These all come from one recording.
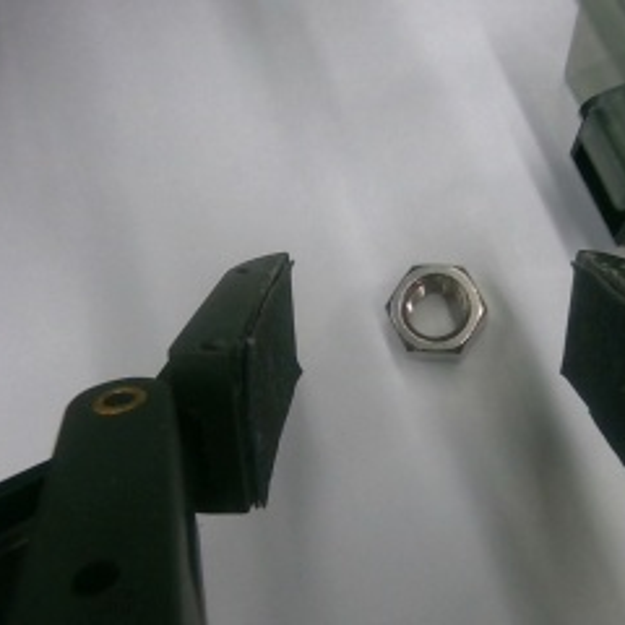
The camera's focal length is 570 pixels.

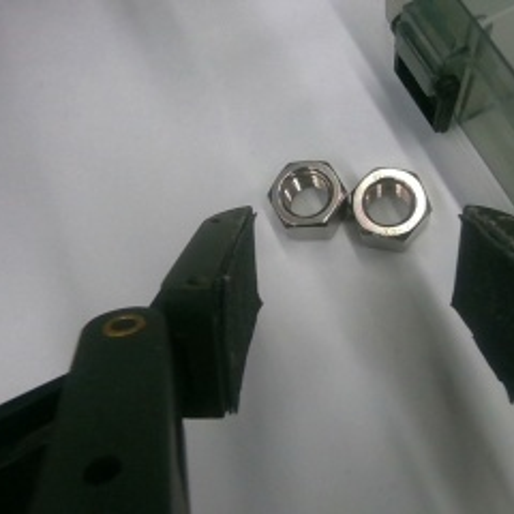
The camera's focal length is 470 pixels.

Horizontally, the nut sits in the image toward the right.
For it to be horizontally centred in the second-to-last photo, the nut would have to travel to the left.
